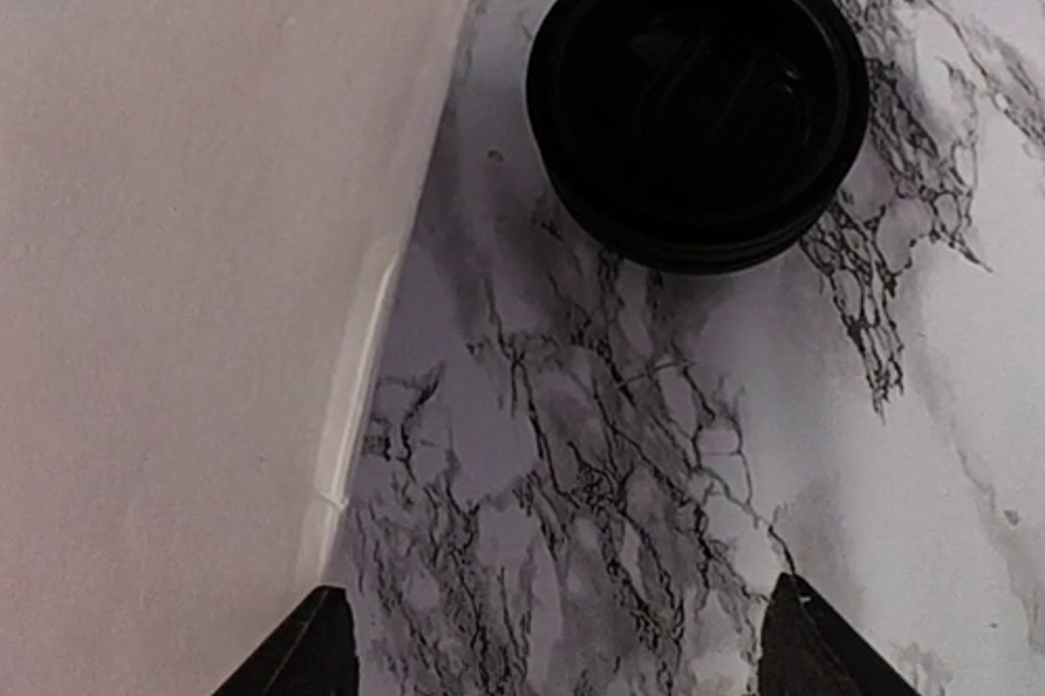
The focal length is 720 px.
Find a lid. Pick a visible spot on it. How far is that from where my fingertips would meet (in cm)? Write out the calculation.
Where the fingertips would meet: at (559, 626), depth ≈ 9.4 cm
Lid: at (701, 86), depth ≈ 19.5 cm
Forward = object depth − fingertip depth = 19.5 − 9.4 = 10.1 cm
Right of the fingertips ≈ 4.1 cm
Down from the fingertips ≈ -10.1 cm
Total distance = √(forward² + right² + down²) = √(10.1² + 4.1² + (-10.1)²) = 14.9 cm
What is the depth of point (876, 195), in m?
0.209
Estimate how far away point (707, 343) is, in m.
0.207
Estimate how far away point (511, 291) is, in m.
0.221
